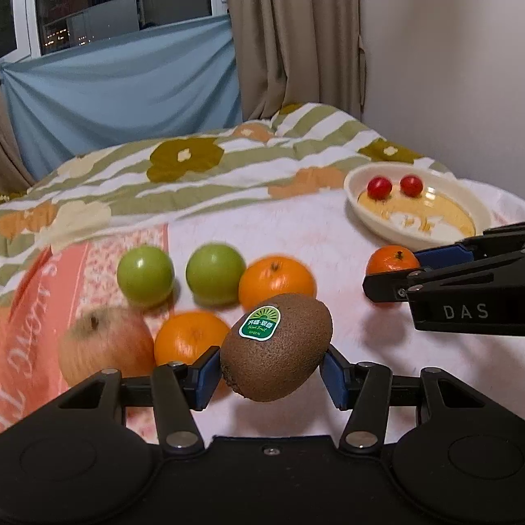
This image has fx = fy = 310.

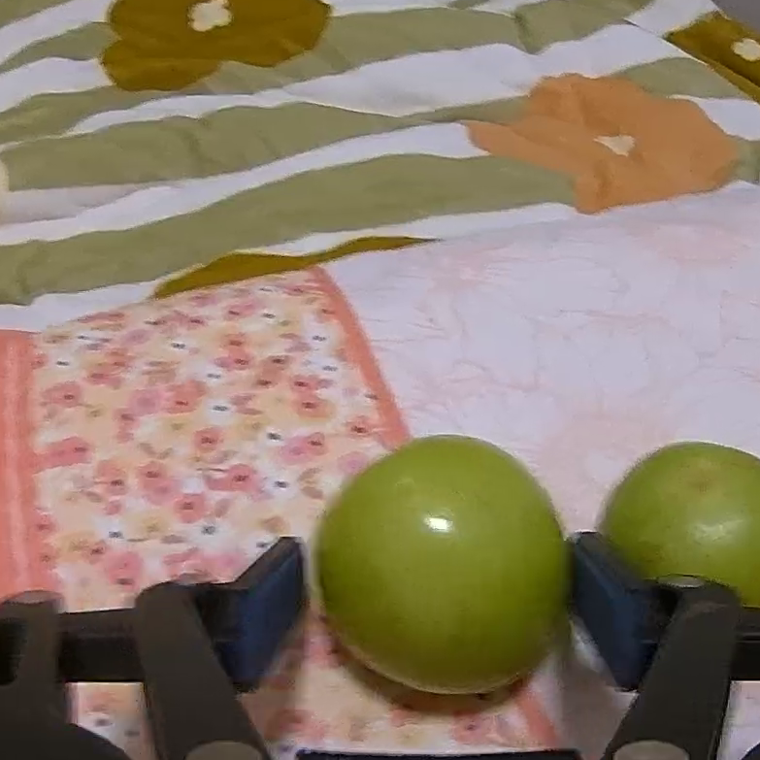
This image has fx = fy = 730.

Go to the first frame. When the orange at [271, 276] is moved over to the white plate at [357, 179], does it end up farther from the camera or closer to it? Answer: farther
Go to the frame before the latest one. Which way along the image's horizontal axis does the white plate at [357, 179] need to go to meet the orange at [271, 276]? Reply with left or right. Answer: left
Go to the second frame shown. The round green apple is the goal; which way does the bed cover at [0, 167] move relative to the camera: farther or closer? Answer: closer
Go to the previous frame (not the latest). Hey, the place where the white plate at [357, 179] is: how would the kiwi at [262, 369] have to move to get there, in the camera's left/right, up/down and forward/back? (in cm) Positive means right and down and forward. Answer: +11.7, -17.3, +25.3
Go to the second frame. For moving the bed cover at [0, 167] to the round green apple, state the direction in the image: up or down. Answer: down
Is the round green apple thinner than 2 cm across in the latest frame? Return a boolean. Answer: false
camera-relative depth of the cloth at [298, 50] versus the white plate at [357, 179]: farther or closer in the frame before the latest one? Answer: farther
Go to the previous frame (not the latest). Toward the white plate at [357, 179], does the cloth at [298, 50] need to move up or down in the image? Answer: down
